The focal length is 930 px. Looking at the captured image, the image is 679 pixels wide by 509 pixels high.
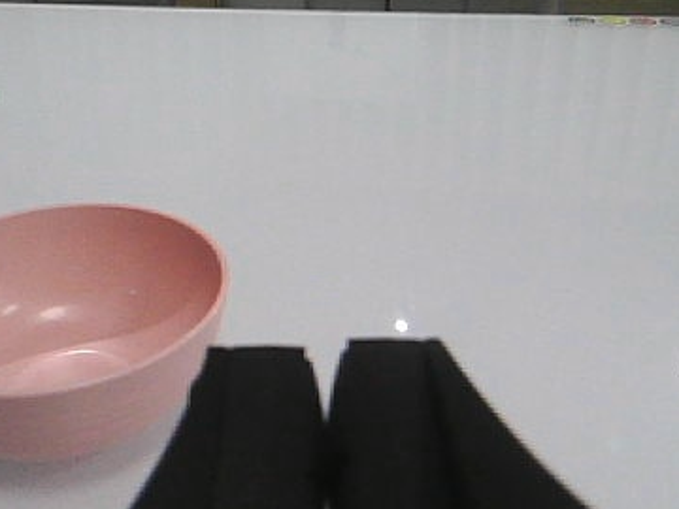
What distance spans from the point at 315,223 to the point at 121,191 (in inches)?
4.90

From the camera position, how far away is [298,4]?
1.298 metres

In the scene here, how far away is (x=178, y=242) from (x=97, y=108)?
12.02 inches

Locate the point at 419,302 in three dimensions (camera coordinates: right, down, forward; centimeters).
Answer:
(4.0, 2.3, 46.7)

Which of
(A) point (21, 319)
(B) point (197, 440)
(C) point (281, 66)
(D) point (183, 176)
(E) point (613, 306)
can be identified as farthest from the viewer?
(C) point (281, 66)

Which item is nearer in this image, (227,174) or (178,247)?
(178,247)

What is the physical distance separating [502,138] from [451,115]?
51 mm

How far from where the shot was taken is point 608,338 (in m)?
0.447

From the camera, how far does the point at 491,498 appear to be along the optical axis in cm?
8.6

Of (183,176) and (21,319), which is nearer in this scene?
(21,319)

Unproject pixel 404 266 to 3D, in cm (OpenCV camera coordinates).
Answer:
(3.4, 0.6, 49.5)

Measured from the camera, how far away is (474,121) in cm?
66.6

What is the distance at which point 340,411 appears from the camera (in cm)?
10.7

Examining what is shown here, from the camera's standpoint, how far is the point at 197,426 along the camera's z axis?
10.0 cm

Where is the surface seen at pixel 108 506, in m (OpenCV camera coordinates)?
(-0.085, 0.091, 0.350)

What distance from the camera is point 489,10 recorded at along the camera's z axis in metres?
1.266

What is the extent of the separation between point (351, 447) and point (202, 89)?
2.092 ft

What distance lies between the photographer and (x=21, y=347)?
0.402m

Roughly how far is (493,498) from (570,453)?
310mm

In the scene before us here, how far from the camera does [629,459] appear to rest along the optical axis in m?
0.379

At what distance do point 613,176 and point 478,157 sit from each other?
3.36 inches

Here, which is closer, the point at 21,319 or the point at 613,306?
the point at 21,319

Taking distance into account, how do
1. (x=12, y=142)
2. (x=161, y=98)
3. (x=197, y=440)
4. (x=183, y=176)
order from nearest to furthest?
(x=197, y=440) → (x=183, y=176) → (x=12, y=142) → (x=161, y=98)
